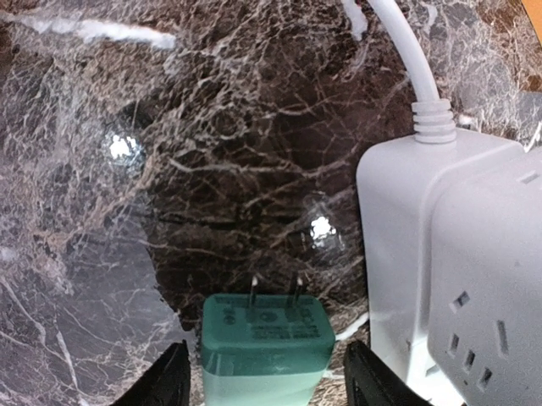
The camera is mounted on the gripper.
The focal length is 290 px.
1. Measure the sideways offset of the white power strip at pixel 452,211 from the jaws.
Right: 37mm.
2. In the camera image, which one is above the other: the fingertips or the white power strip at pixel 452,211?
The white power strip at pixel 452,211.
